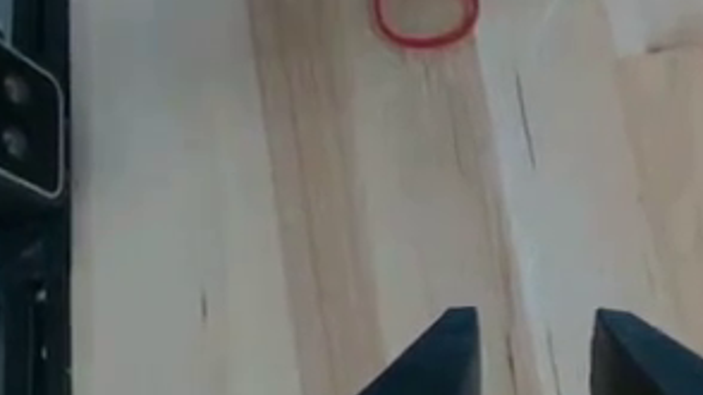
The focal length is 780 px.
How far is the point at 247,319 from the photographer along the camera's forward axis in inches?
9.73

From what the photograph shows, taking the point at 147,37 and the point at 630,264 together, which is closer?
the point at 630,264

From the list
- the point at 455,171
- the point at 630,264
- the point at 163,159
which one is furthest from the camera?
the point at 163,159

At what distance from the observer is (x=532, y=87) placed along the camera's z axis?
255 mm

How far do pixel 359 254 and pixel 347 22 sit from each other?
83 millimetres

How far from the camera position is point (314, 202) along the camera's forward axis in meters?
0.256

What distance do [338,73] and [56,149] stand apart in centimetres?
9.2

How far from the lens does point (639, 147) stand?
24.1 centimetres

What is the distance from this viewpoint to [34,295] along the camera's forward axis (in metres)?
0.261

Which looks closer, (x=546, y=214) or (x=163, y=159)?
(x=546, y=214)

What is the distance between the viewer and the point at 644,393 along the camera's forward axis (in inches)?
3.13

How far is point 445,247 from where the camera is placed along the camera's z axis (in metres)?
0.243

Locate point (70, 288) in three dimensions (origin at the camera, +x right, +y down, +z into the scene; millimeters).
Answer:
(-87, 29, 261)

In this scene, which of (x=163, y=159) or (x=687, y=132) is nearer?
(x=687, y=132)

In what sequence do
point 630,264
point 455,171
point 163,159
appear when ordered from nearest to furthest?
point 630,264 < point 455,171 < point 163,159

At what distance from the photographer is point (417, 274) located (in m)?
0.242

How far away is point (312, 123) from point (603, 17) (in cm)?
10.5

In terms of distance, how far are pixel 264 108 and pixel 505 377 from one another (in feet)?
0.391

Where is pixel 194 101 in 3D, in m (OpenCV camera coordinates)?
(-0.051, -0.032, 0.276)

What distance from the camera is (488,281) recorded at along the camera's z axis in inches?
9.32

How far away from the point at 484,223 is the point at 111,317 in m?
0.119

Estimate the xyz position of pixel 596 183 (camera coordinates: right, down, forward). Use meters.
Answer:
(0.078, -0.005, 0.240)
